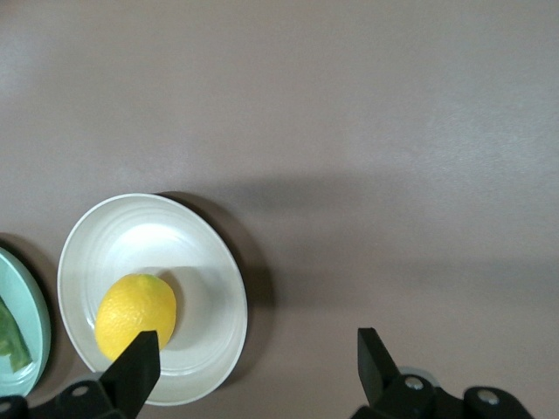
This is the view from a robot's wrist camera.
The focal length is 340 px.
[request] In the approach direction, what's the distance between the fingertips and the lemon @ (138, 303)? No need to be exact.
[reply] 11 cm more.
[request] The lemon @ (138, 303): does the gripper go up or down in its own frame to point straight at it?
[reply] Go down.
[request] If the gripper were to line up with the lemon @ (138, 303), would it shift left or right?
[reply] My answer: left.
